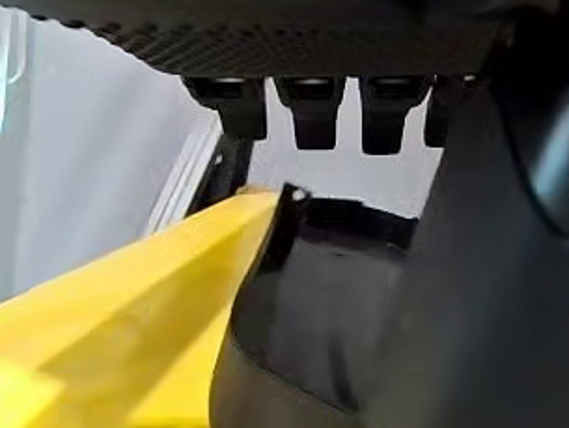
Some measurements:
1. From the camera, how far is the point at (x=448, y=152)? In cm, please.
6.9 cm
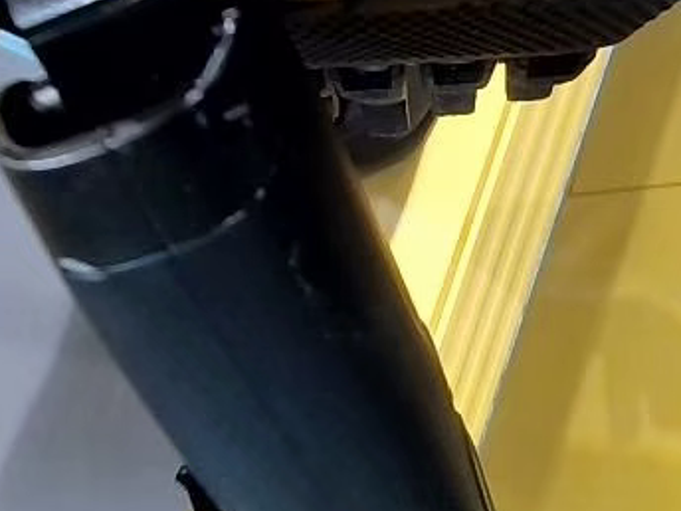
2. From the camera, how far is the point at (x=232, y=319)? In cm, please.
6.2 cm
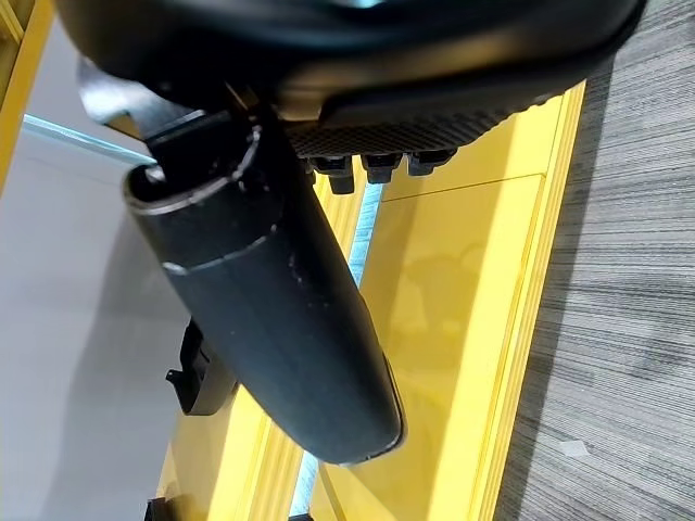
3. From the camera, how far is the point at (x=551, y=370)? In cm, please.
62.8 cm
